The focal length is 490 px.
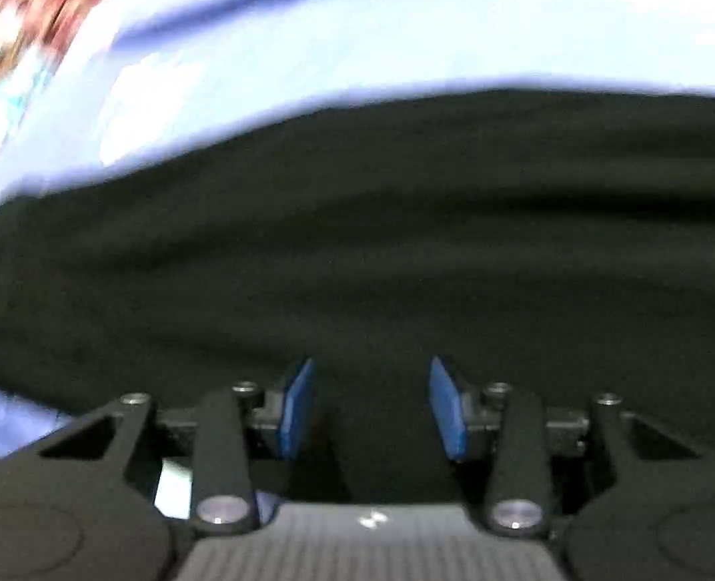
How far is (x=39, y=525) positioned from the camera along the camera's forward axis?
4.8 centimetres

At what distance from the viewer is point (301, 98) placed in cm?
37.8

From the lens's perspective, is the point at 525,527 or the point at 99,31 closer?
the point at 525,527

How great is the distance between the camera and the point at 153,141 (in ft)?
1.378

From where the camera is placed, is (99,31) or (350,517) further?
(99,31)

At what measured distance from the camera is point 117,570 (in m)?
0.044

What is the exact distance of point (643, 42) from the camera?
27.2 cm

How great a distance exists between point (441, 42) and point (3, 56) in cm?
82.6

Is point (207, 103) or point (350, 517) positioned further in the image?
point (207, 103)

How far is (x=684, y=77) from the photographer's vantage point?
237mm

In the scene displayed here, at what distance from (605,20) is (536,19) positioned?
0.057 metres

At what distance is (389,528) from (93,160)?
1.663 ft

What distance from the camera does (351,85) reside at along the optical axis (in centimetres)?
36.4

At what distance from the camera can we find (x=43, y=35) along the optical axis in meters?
0.729

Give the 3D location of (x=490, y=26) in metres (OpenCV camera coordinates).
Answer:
(0.108, -0.212, 0.350)

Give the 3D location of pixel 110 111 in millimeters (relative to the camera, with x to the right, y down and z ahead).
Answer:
(-308, -213, 529)

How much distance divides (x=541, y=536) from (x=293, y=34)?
1.713ft
